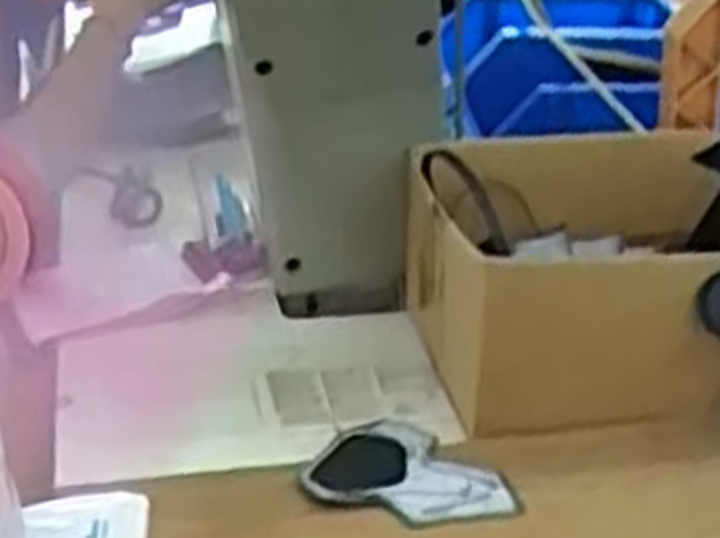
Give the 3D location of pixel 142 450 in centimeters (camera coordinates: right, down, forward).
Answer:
(-13.7, 11.4, 85.2)

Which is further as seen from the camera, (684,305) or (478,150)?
(478,150)

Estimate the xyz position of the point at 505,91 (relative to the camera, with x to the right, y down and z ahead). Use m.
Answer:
(0.128, -0.156, 1.203)

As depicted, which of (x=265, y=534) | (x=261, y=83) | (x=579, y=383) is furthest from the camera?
(x=261, y=83)

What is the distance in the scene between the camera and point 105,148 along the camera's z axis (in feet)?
4.578

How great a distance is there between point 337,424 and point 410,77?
0.830 feet

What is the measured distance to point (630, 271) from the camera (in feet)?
2.670

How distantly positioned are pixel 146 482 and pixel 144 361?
0.592 ft

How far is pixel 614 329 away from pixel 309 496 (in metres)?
0.211

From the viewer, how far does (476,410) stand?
2.803ft

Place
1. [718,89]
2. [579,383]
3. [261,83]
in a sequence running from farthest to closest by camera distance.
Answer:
[718,89]
[261,83]
[579,383]

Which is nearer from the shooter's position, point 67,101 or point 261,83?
point 261,83

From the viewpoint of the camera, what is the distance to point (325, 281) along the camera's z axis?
1030 millimetres

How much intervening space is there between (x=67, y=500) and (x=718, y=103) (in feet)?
1.859

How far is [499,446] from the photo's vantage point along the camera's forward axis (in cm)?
84.3

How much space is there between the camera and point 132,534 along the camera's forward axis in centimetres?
74.0

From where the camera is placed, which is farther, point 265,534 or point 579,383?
point 579,383

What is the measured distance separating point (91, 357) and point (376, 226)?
0.741ft

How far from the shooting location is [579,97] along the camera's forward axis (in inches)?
44.29

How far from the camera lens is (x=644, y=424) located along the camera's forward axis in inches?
33.15

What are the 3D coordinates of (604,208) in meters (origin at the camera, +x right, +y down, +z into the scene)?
(0.186, -0.046, 1.040)

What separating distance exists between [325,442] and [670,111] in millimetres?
395

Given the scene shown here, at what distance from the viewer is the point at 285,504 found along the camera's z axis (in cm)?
78.2
